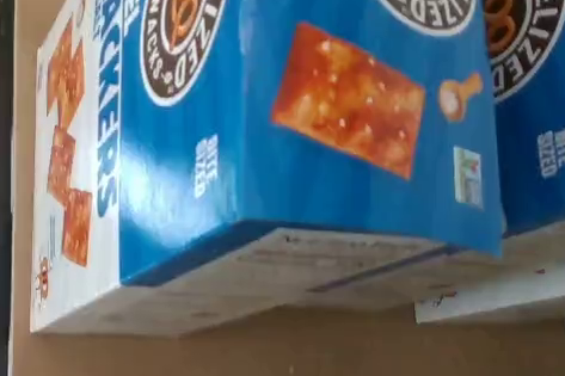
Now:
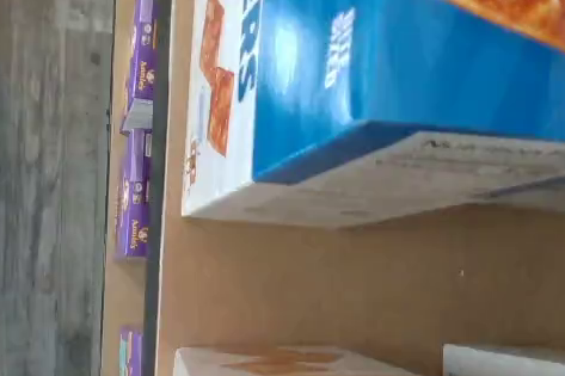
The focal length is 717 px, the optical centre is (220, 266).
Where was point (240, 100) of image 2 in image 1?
[101, 215]
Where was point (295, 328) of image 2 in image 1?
out of view
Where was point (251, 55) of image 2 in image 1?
[110, 177]
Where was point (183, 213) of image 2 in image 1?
[32, 329]
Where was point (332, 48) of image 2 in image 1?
[198, 166]
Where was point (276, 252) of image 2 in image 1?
[125, 362]
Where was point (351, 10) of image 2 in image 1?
[215, 135]
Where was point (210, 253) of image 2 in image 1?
[61, 367]
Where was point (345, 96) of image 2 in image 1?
[217, 202]
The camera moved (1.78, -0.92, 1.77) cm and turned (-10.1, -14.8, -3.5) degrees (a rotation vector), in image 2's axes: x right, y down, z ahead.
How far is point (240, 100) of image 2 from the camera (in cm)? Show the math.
Same point in image 1: (101, 215)
Lens distortion: small
With the camera's turn undone = (101, 215) rotated by (10.1, 14.8, 3.5) degrees = (294, 84)
Parallax in x = 294 - 240 = 54 px
Pixels from centre = 294 - 220 = 74 px
Depth = (focal length * move right - pixels from centre * move ahead) / parallax = (717 * 1.78 - 74 * 1.77) / 54 = (1276.26 - 130.98) / 54 = 1145.28 / 54 = 21.2 cm
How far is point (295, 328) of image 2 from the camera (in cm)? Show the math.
Same point in image 1: out of view, so can't triangulate
Depth ~ 33.4 cm
